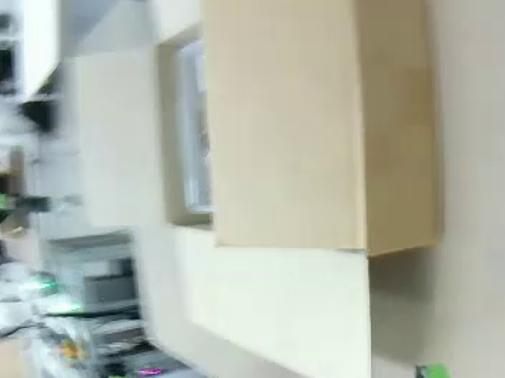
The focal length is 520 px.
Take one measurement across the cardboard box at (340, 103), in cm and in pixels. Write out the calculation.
True span ≈ 20.1 cm
Edge pixels: (209, 111), (432, 98)
Span in pixels = √((432 - 209)² + (111 - 98)²) = 223 px
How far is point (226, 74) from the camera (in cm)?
44.6
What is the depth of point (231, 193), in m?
0.464
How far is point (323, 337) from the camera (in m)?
0.444
